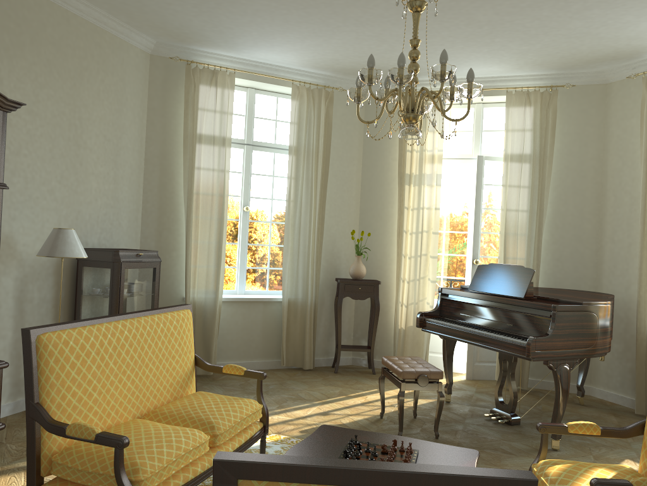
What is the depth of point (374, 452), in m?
2.72
